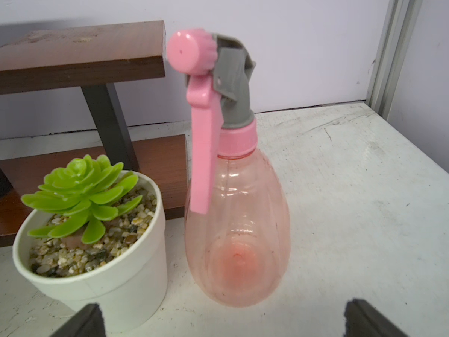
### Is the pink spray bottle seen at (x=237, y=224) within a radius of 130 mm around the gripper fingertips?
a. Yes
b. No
a

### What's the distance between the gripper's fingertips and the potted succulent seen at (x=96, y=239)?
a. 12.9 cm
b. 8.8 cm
b

